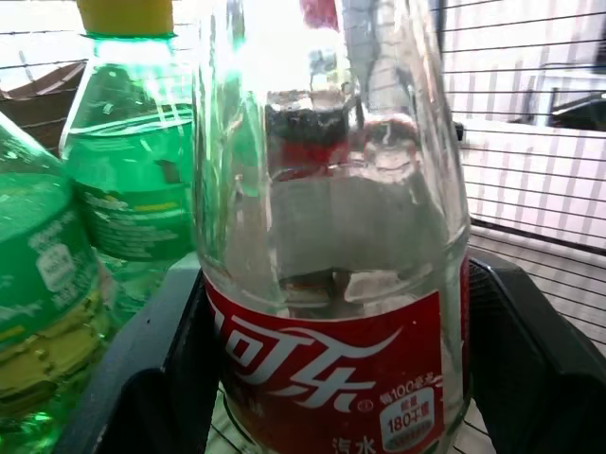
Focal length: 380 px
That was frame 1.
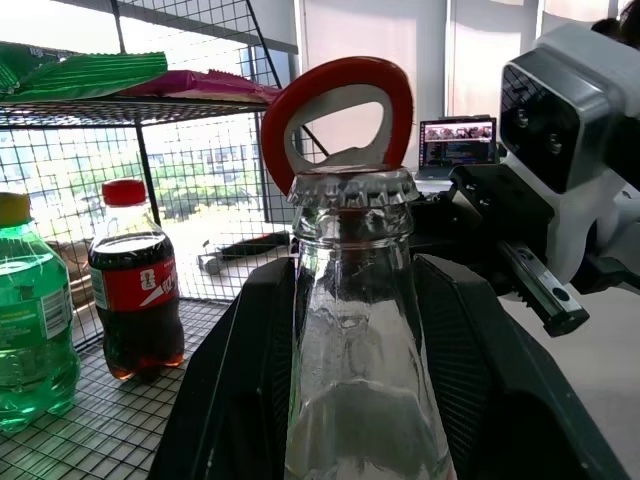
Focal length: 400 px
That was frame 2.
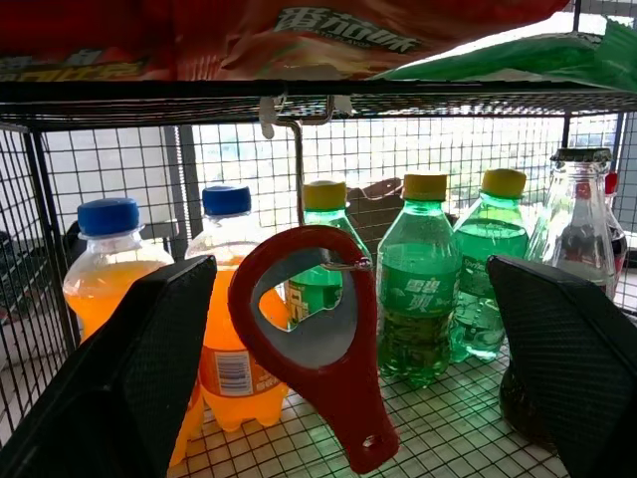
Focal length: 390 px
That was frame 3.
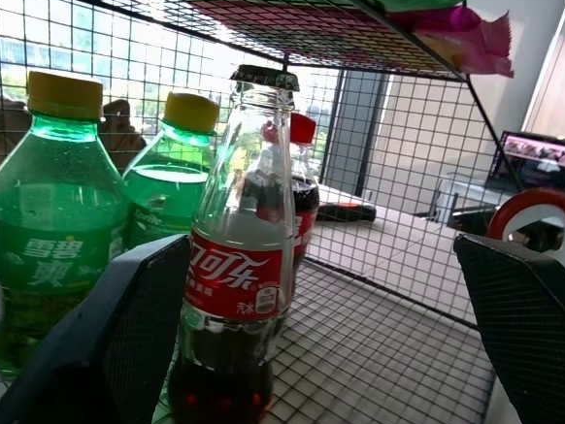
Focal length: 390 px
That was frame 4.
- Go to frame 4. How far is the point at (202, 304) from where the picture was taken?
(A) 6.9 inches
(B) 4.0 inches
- A
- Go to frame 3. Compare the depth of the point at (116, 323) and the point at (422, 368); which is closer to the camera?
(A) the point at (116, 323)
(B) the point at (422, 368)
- A
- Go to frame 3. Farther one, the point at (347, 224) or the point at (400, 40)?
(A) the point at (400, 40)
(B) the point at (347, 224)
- B
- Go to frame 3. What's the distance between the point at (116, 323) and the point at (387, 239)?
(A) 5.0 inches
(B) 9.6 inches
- B
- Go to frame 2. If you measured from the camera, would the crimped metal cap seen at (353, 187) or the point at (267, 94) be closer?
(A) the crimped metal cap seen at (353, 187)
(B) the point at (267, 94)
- A
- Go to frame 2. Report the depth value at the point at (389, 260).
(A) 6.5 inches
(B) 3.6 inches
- B
